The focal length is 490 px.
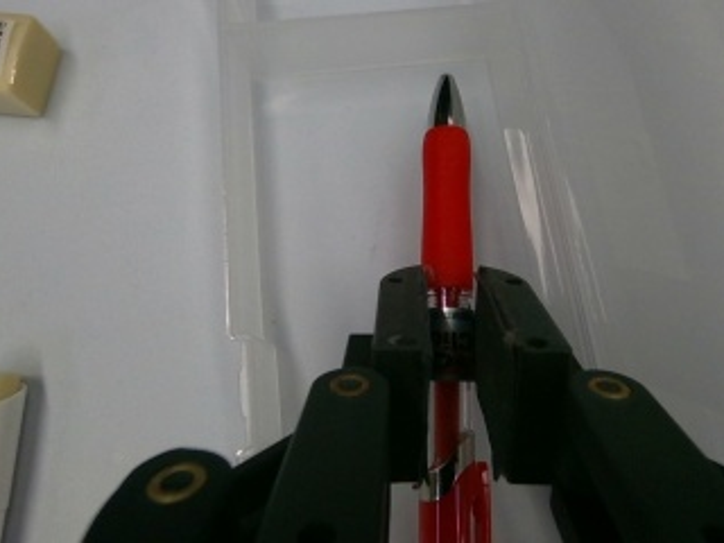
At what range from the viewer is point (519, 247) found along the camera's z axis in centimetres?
12.1

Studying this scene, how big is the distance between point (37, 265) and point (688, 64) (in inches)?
7.17

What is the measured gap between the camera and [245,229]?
0.126 meters

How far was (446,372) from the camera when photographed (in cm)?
8.3

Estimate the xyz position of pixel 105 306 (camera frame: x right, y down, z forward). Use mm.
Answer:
(-62, 9, 123)

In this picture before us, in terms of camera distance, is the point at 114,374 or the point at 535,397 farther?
the point at 114,374

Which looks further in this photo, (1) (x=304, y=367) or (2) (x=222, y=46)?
(2) (x=222, y=46)

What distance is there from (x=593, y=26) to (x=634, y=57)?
0.59 inches

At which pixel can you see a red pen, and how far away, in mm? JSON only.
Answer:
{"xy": [446, 193], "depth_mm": 94}

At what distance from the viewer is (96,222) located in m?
0.129

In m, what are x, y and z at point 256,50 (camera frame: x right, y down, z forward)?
(-0.029, -0.062, 0.140)

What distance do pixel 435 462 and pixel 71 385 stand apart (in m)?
0.088

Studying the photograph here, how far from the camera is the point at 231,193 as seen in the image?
0.423ft

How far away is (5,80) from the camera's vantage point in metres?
0.127

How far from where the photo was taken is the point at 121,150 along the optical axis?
0.134m

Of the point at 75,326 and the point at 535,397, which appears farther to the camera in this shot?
the point at 75,326

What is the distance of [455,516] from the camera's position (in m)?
0.079
